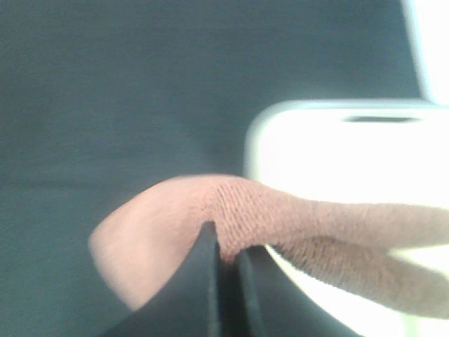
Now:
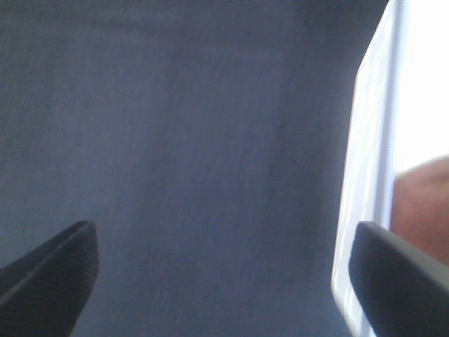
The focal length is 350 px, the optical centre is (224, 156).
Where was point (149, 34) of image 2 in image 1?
[74, 192]
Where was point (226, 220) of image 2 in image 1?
out of view
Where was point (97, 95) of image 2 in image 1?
[22, 258]
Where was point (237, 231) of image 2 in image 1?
out of view
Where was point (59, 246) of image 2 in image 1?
on the gripper
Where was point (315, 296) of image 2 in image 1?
out of view
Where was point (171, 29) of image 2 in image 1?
[95, 186]
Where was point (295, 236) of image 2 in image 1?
out of view
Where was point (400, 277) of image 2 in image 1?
on the gripper
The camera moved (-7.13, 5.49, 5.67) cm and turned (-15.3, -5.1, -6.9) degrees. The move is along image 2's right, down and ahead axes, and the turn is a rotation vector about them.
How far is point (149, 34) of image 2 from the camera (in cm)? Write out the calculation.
Same point in image 1: (74, 192)
Lens distortion: small
Corrected for the turn = (74, 192) rotated by (15.3, 5.1, 6.9) degrees = (110, 82)
Disparity in y = 82 - 34 = 48 px
Pixels from centre = 82 - 156 = -74 px
Depth = (focal length * move down - pixels from centre * move ahead) / disparity = (350 * 5.49 - (-74) * 5.67) / 48 = (1921.5 - (-419.58)) / 48 = 2341.08 / 48 = 48.8 cm
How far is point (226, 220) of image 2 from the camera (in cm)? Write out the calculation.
Same point in image 1: out of view, so can't triangulate
Depth by eye ≈ 43.7 cm
